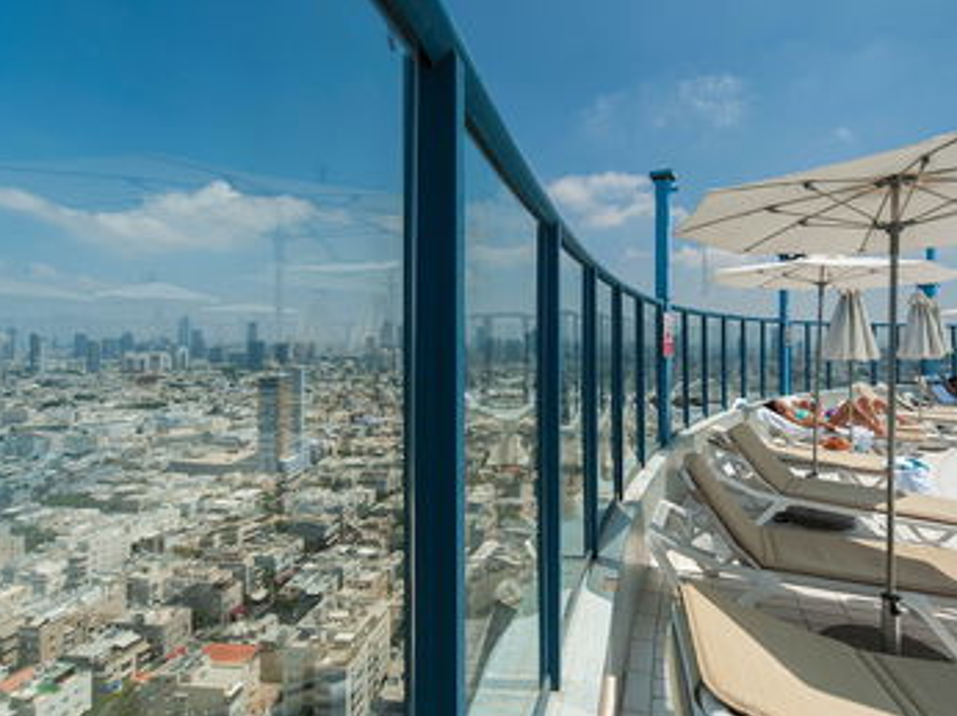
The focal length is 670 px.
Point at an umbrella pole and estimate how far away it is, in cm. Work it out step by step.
Location: (892, 432)
Opposite edges: (892, 648), (897, 183)
Size in pixels = sqrt((897 - 892)**2 + (648 - 183)**2) = 465 px
True size ~ 188.2 cm
Depth = focal length * true size / size in pixels = 670 * 188.2 / 465 = 271.2 cm
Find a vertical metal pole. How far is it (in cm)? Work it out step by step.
Location: (549, 449)
Opposite edges: (543, 222), (554, 686)
Size in pixels = sqrt((554 - 543)**2 + (686 - 222)**2) = 464 px
True size ~ 158.7 cm
Depth = focal length * true size / size in pixels = 670 * 158.7 / 464 = 229.2 cm
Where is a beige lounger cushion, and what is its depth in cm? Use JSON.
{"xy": [872, 557], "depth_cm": 312.6}
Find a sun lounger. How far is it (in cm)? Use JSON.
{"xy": [861, 570], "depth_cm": 298.5}
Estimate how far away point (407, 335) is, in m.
1.316
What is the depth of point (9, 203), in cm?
85.0
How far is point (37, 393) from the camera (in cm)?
84.9
